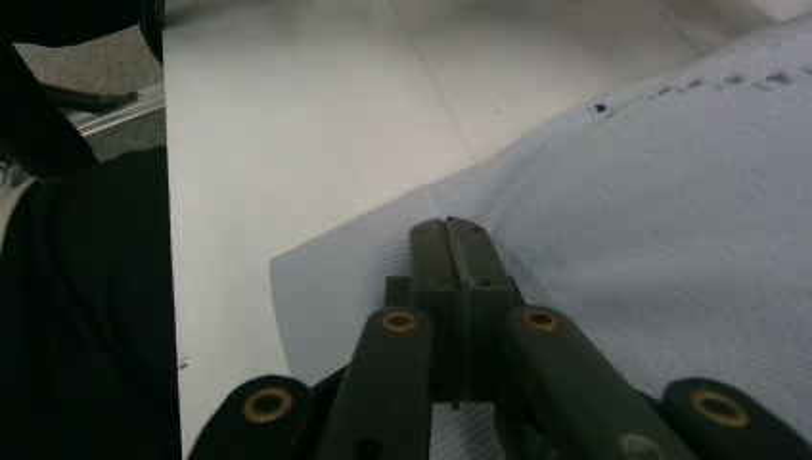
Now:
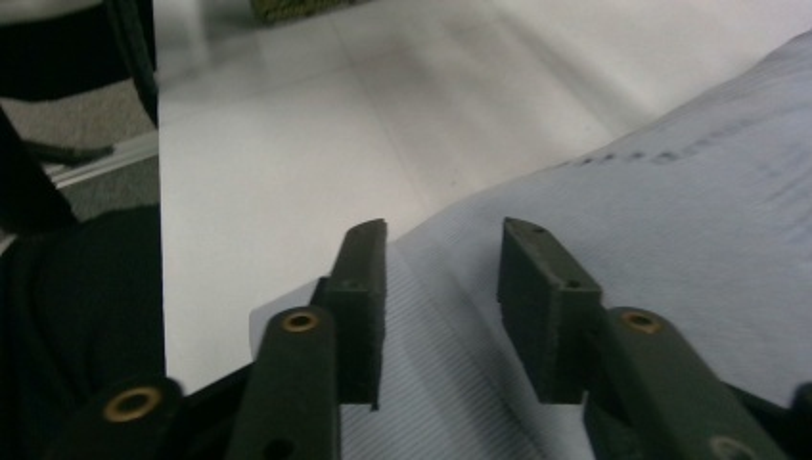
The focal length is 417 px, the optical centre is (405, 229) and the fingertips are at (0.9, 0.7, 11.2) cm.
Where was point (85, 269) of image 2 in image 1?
[102, 210]
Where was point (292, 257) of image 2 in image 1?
[312, 197]
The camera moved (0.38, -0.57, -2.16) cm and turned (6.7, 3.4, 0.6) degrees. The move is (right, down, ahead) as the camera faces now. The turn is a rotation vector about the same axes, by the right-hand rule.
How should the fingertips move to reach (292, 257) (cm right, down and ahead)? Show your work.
In image 1: (312, 197)
Lens distortion: small, but there's too little parallax to triangulate reliably
Depth by eye ≈ 16.8 cm
Right of the camera = (x - centre x) × depth / focal length = (292 - 405) × 16.8 / 417 = -4.6 cm
Down from the camera = (y - centre y) × depth / focal length = (257 - 229) × 16.8 / 417 = 1.1 cm
Offset = (right, down, depth) - fingertips = (-4.6, 1.1, 16.8) - (0.9, 0.7, 11.2) = (-5.5, 0.4, 5.6) cm
Between the fingers? no
